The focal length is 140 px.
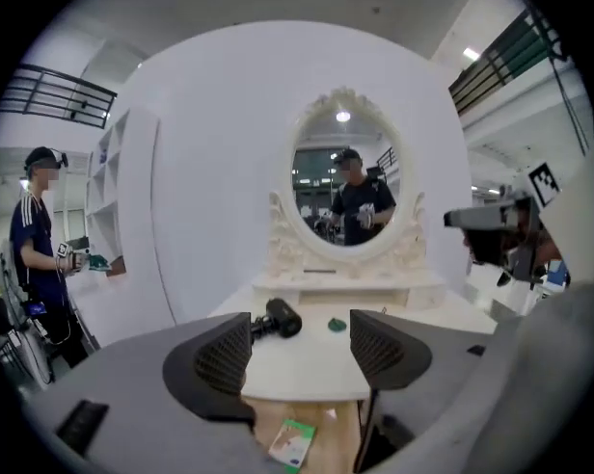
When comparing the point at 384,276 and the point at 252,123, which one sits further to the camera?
the point at 252,123

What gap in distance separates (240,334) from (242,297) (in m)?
0.552

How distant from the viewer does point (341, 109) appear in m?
0.476

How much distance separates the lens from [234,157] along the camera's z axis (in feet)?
2.032

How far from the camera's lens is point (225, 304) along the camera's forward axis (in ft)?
1.633

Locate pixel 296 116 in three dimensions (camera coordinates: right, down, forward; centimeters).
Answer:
(-0.4, -49.7, 49.5)

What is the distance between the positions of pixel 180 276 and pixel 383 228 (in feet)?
3.864

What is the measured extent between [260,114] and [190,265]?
36.01 inches

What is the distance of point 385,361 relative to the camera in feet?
0.161

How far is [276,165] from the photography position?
0.584 m

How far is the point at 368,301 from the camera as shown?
18.89 inches

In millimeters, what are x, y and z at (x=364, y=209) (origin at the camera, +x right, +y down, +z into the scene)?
(276, -113, 552)

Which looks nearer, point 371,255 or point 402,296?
point 402,296

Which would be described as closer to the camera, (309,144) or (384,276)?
(384,276)

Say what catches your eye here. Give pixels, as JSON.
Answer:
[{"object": "open drawer", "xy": [337, 446]}]

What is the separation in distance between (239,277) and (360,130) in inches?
34.84

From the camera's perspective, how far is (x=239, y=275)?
0.694 m

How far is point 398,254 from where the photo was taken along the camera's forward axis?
0.507 meters
